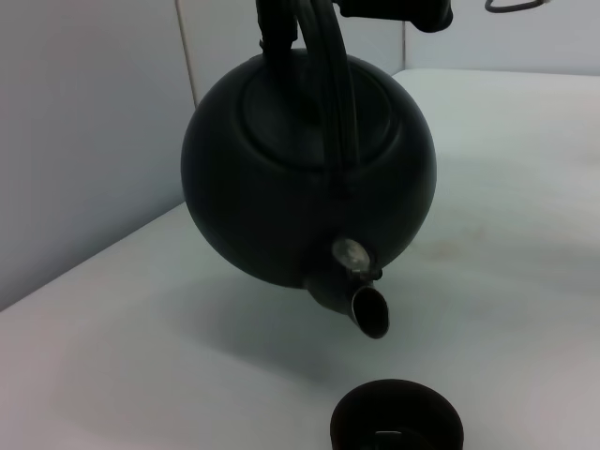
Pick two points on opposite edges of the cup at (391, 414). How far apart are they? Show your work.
Real span ≈ 5.0 cm
Edges: (332, 414), (457, 414)
Apparent span = 457 - 332 = 125 px
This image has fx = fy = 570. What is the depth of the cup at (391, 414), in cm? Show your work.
Depth = focal length * real span / apparent span = 570 * 5.0 / 125 = 22.8 cm
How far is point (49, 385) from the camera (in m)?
0.31
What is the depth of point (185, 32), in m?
0.47
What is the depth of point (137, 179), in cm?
45.9
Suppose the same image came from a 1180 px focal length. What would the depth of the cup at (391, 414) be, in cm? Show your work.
Depth = focal length * real span / apparent span = 1180 * 5.0 / 125 = 47.2 cm
